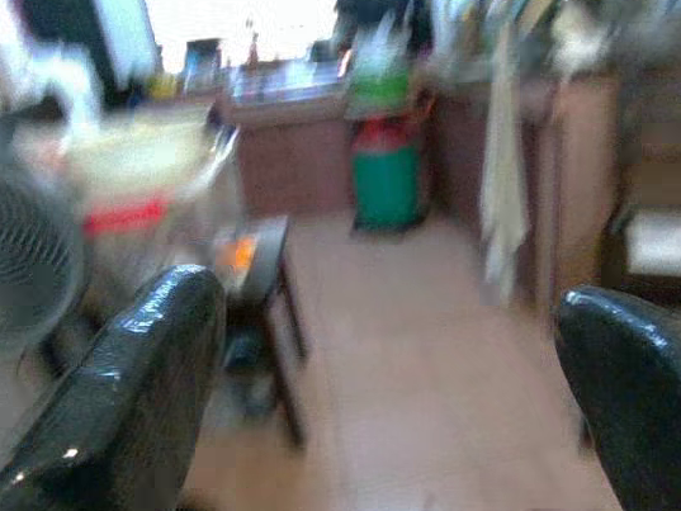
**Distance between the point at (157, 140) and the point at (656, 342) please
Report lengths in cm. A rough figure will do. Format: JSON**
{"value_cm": 92}

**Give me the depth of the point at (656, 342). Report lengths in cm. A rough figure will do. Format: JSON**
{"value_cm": 7}

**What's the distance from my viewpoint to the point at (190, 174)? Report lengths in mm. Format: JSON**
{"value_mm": 957}

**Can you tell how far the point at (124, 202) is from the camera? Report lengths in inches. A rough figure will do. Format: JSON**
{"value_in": 35}

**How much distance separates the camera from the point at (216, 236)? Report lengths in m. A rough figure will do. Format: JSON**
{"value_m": 0.99}

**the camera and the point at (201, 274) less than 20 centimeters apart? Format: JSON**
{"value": true}

